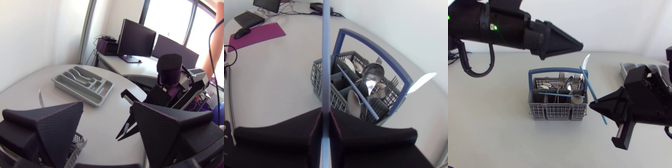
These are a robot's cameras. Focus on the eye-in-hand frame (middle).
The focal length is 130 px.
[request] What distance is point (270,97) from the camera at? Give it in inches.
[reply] Approximately 14.3 inches.
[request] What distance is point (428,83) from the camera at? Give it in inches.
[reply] Approximately 21.9 inches.
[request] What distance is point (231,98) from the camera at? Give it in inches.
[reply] Approximately 12.3 inches.
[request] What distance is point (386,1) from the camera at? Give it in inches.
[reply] Approximately 25.4 inches.
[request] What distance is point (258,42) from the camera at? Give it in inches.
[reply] Approximately 22.1 inches.
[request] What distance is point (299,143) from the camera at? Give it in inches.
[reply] Approximately 1.6 inches.
